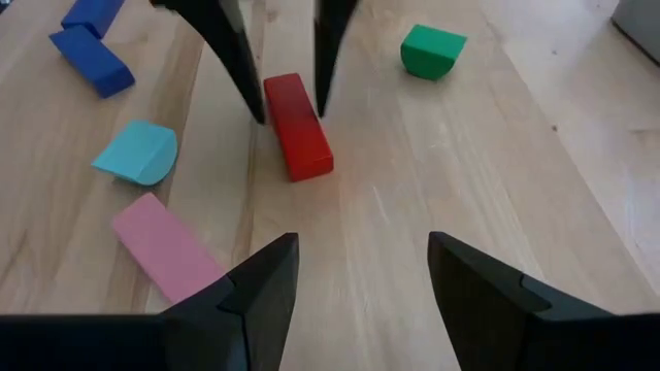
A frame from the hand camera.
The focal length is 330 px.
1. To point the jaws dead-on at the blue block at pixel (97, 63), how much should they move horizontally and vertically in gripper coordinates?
Left by 17.1 centimeters, then up by 5.6 centimeters.
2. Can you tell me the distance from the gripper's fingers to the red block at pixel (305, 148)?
8.6 centimeters.
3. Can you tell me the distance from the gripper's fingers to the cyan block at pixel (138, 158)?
13.4 centimeters.
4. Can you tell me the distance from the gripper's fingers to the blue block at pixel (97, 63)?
23.1 centimeters.
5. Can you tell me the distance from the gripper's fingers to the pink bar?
8.8 centimeters.
